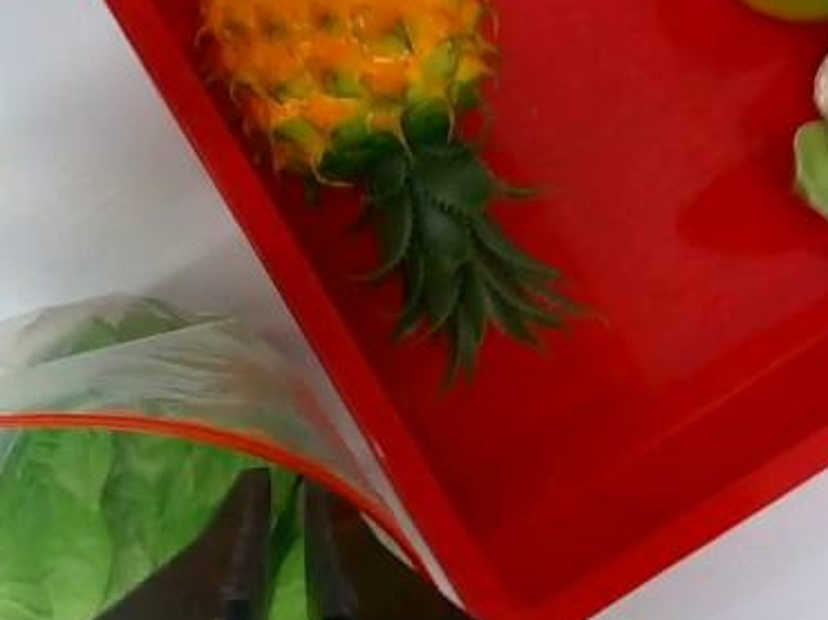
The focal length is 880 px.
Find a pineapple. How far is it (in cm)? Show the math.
Position in the image: (347, 48)
Opposite edges: (273, 165), (491, 67)
Size in the image = √((491 − 273)² + (165 − 67)²) = 239 px
Actual size ≈ 8.3 cm
Distance from the camera = focal length × actual size / size in the image = 880 × 8.3 / 239 = 30.6 cm
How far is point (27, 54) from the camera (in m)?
0.372
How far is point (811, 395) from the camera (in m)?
0.333
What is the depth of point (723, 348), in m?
0.377
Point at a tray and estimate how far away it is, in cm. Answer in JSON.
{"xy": [761, 339], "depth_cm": 37.7}
